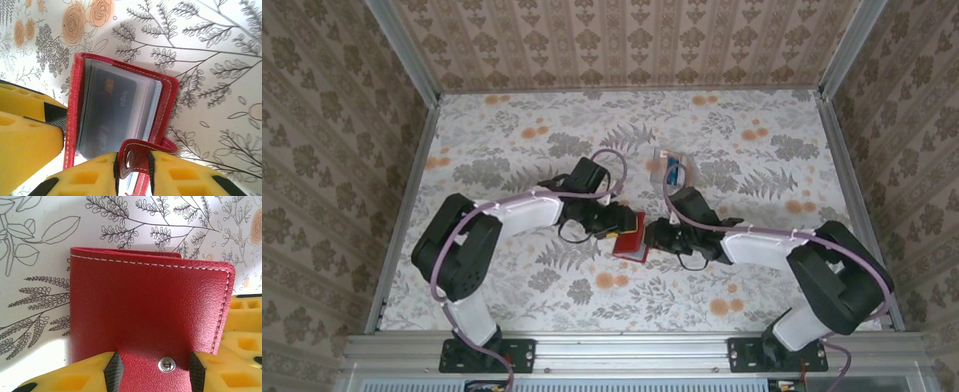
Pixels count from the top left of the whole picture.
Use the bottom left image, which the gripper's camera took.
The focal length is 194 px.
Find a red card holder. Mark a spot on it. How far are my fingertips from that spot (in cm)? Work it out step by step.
Where the fingertips would meet: at (154, 360), depth ≈ 9.4 cm
Red card holder: at (149, 299), depth ≈ 8.5 cm
Forward = object depth - fingertip depth = 8.5 - 9.4 = -0.9 cm
Right of the fingertips ≈ -0.2 cm
Down from the fingertips ≈ -3.0 cm
Total distance = sqrt(forward^2 + right^2 + down^2) = sqrt((-0.9)^2 + (-0.2)^2 + (-3.0)^2) = 3.1 cm
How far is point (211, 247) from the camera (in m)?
0.171
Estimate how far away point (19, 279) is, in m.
0.084
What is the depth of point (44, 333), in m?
0.098
